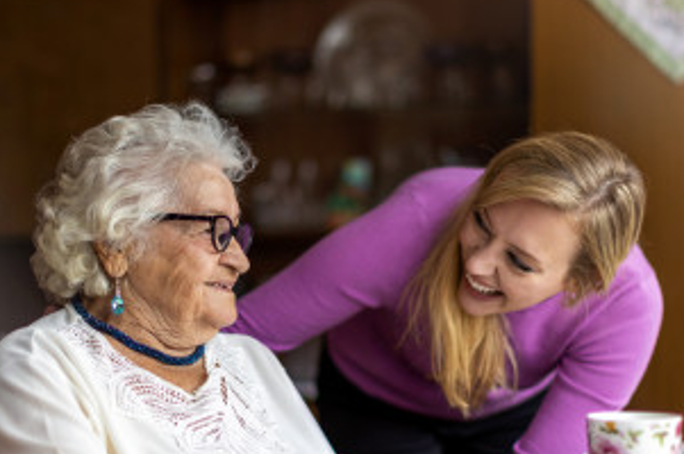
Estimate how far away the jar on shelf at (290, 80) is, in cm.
403.1
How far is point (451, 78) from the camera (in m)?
3.84
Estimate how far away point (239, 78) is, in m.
4.04
